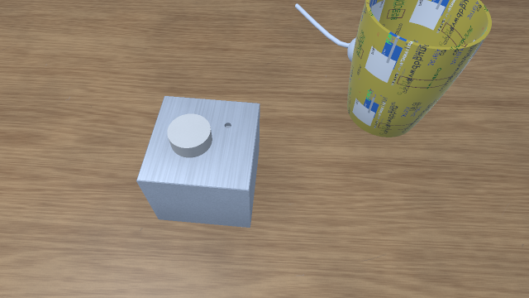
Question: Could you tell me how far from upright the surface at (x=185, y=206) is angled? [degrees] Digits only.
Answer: 0

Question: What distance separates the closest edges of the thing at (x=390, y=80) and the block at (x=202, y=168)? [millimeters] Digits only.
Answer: 83

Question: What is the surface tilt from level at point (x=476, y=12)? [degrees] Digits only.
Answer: 89

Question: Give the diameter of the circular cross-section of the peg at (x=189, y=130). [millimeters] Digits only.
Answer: 27

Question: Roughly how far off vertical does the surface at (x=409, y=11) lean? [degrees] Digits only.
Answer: 3

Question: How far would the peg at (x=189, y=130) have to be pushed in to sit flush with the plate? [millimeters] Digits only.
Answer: 11

